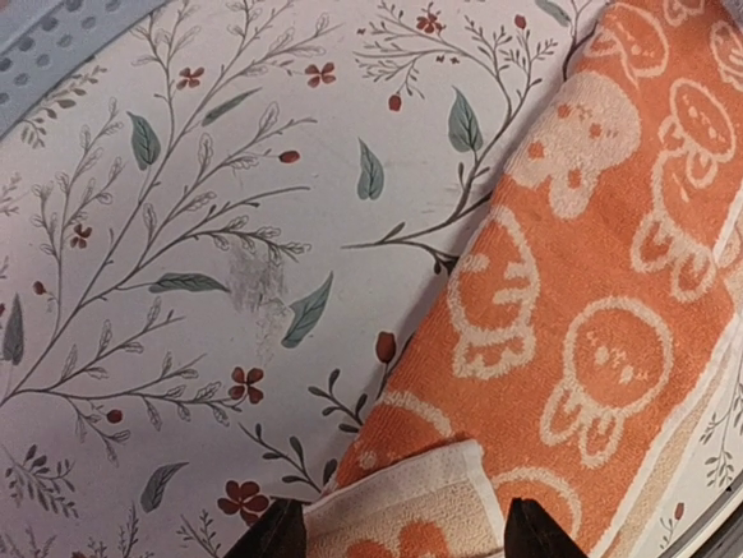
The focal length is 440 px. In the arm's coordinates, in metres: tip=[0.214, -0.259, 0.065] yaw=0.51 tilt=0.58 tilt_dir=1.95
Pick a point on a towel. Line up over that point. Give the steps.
Towel: pixel (577, 341)
Going straight down, the gripper lands at: (394, 471)
Gap right in the picture ≈ 0.069 m
Gap up in the picture ≈ 0.044 m
Picture right, in the arm's axes = (cos(yaw), sin(yaw)) = (cos(0.51), sin(0.51)) = (0.873, 0.488)
Picture up, in the arm's axes = (-sin(yaw), cos(yaw)) = (-0.488, 0.873)
Move = gap right · picture right + gap up · picture up = 0.069 · (0.873, 0.488) + 0.044 · (-0.488, 0.873) = (0.039, 0.072) m
Target = tip + move = (0.214, -0.259) + (0.039, 0.072) = (0.253, -0.187) m
Distance to move = √(0.039² + 0.072²) = 0.082 m
Lined up before the move (within 0.02 m)? 0.082 ≥ 0.02, so no
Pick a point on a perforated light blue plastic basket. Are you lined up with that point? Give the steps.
Perforated light blue plastic basket: pixel (78, 26)
Going straight down, the gripper lands at: (394, 471)
Gap right in the picture ≈ -0.155 m
Gap up in the picture ≈ 0.188 m
Picture right, in the arm's axes = (cos(yaw), sin(yaw)) = (cos(0.51), sin(0.51)) = (0.873, 0.488)
Picture up, in the arm's axes = (-sin(yaw), cos(yaw)) = (-0.488, 0.873)
Move = gap right · picture right + gap up · picture up = -0.155 · (0.873, 0.488) + 0.188 · (-0.488, 0.873) = (-0.227, 0.088) m
Target = tip + move = (0.214, -0.259) + (-0.227, 0.088) = (-0.013, -0.171) m
Distance to move = √((-0.227)² + 0.088²) = 0.243 m
Lined up (within 0.02 m)? 0.243 ≥ 0.02, so no
